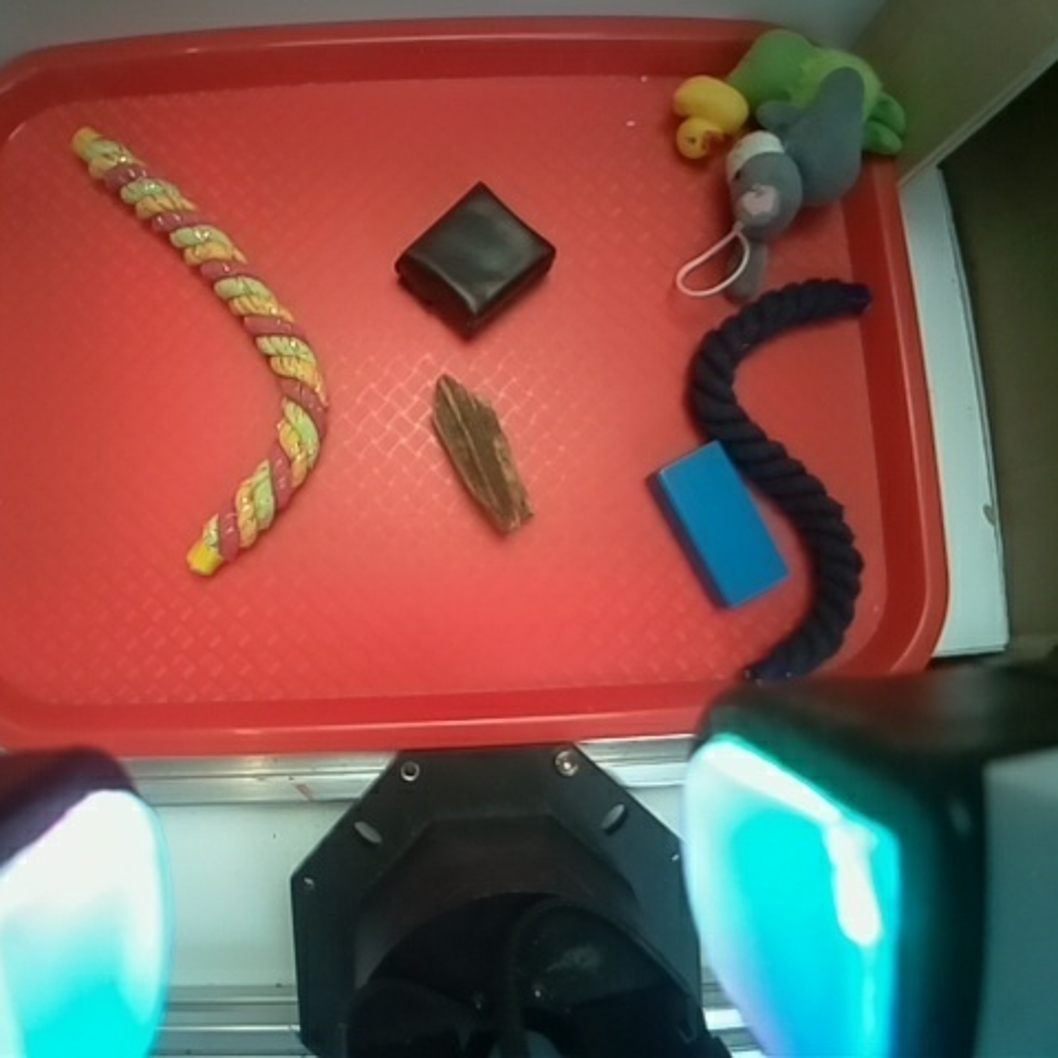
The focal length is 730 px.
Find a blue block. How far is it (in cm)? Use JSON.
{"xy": [721, 521], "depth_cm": 28.5}
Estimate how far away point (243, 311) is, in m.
0.289
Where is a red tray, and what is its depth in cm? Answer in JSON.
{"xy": [424, 664], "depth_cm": 28.6}
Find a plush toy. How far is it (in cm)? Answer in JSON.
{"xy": [796, 120], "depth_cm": 28.0}
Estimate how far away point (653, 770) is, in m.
0.282
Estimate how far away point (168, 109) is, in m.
0.303
